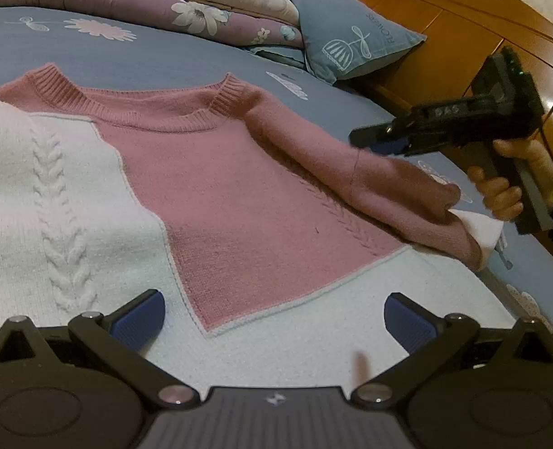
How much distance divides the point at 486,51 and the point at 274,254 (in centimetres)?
106.0

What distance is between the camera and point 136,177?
0.20m

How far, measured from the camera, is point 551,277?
529mm

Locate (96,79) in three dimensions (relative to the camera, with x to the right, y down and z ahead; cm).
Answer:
(-19.7, -15.7, 30.6)

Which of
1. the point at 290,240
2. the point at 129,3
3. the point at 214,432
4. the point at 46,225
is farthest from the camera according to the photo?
the point at 129,3

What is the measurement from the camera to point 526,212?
0.28 m

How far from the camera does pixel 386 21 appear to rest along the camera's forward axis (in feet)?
3.11

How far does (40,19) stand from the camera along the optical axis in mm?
419

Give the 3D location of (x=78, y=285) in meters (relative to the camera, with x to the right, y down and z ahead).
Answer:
(-0.085, 0.027, 0.125)

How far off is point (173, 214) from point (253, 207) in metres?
0.07

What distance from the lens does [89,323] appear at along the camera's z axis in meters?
0.08

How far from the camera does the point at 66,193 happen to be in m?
0.16

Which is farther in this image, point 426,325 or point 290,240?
point 290,240

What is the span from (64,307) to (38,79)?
0.710 ft

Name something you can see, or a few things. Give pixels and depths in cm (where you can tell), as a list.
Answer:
- wooden headboard (482, 45): 82.0 cm
- bed (152, 41)

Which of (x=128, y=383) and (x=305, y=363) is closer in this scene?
(x=128, y=383)

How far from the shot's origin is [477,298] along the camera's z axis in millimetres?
283

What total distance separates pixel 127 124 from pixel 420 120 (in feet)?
0.86
